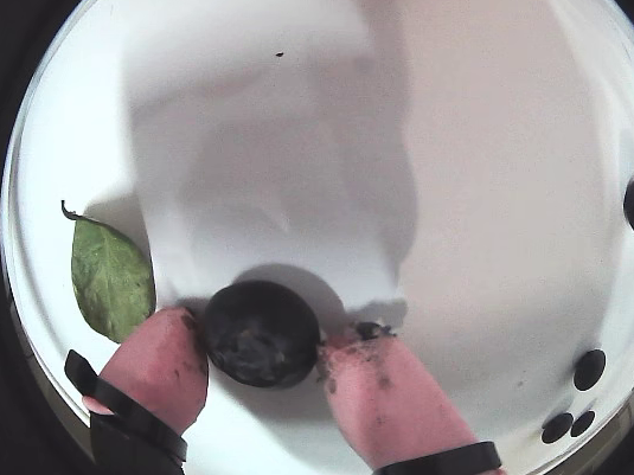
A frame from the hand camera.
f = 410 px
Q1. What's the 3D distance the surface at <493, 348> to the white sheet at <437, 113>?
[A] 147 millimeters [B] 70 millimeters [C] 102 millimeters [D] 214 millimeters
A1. B

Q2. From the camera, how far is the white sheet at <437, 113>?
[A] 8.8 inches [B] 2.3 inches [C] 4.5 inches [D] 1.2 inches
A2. C

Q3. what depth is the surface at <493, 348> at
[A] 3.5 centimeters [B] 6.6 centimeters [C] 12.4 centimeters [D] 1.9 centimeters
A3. C

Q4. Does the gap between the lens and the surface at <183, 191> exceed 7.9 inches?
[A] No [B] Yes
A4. A

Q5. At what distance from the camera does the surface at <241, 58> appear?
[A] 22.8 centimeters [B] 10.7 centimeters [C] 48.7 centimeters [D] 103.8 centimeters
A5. B

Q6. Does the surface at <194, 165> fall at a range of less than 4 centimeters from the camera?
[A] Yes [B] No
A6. B

